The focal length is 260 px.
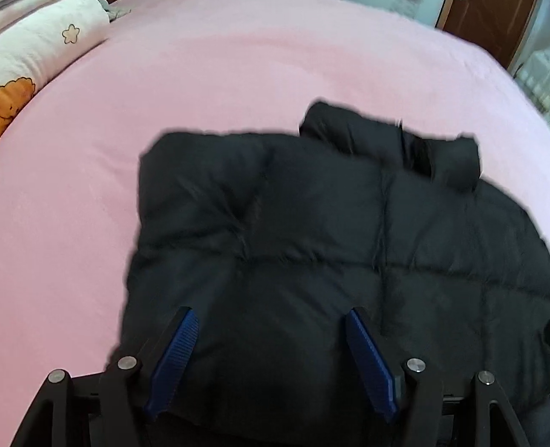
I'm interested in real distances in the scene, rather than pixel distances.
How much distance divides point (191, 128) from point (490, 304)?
0.325 meters

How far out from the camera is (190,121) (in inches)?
11.35

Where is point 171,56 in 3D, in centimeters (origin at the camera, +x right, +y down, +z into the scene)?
(-18.9, -31.8, 39.5)

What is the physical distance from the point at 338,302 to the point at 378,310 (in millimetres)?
22

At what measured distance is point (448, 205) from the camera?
15.8cm

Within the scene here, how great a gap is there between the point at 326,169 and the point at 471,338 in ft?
0.444

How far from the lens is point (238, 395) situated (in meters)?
0.098

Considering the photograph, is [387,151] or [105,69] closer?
[387,151]

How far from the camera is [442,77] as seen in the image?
438 millimetres

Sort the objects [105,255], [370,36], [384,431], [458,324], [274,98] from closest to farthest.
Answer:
[384,431]
[458,324]
[105,255]
[274,98]
[370,36]

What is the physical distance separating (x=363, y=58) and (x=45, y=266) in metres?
0.591

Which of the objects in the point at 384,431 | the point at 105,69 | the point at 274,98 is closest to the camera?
the point at 384,431

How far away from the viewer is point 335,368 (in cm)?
10.2

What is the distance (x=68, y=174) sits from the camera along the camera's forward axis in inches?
9.57

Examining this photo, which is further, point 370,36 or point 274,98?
point 370,36

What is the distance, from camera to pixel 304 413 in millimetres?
93

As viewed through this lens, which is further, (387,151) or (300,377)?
(387,151)

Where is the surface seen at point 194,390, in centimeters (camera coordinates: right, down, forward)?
(-3.7, 7.7, 10.0)

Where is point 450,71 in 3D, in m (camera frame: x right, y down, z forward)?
(0.445, -0.398, 0.476)

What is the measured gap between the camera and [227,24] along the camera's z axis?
503mm

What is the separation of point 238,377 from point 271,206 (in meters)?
0.089

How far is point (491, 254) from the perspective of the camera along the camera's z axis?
13.8 centimetres

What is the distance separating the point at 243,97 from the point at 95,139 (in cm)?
20.4
